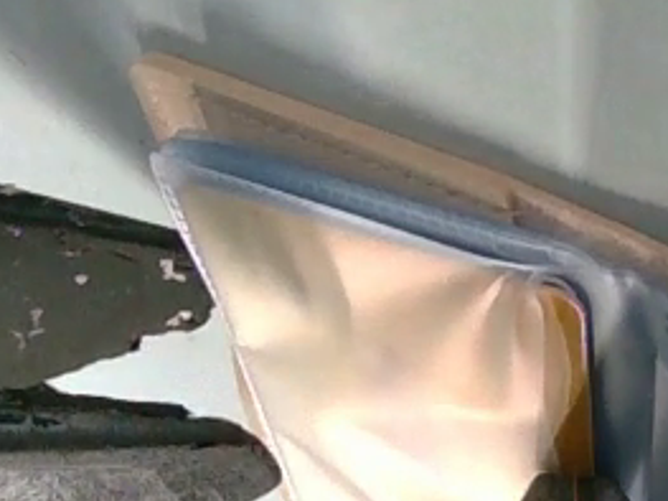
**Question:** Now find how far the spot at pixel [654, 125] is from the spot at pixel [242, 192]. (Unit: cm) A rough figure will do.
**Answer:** 6 cm.

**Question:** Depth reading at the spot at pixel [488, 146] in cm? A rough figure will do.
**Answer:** 12 cm.

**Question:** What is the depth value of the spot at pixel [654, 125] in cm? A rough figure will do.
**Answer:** 10 cm.

